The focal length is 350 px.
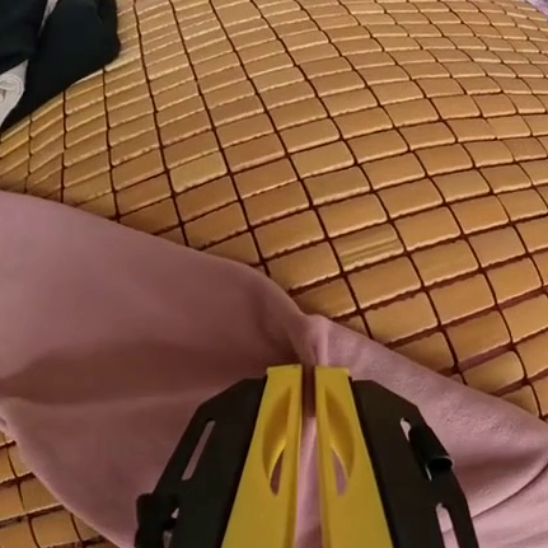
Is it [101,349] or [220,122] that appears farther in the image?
[220,122]

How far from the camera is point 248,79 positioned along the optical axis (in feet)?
1.003

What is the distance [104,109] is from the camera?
0.310m

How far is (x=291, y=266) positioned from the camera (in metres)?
0.226

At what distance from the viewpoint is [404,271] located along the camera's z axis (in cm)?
21.9

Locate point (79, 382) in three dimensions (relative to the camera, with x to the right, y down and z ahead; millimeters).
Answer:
(-123, 60, 198)

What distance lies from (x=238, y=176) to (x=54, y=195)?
0.159 m

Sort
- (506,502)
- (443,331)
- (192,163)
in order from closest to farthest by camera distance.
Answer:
(506,502) < (443,331) < (192,163)

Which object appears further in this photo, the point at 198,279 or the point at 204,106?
the point at 204,106

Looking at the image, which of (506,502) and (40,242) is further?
(40,242)

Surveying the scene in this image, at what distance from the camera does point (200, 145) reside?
274mm

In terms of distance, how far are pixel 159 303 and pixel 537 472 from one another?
0.249 metres

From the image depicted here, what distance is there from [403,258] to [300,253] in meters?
0.066

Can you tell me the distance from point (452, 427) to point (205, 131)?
0.275 meters

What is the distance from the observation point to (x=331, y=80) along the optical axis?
29.3 cm

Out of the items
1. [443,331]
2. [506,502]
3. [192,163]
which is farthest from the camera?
[192,163]

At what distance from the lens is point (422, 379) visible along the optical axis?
17.5 centimetres

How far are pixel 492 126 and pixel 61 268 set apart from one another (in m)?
0.357

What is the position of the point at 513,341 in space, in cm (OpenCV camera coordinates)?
(15.5, 3.6, 19.6)

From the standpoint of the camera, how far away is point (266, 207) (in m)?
0.245

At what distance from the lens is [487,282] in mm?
212

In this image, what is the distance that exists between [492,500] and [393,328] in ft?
0.384

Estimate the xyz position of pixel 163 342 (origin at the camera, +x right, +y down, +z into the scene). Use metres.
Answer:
(-0.066, 0.038, 0.204)
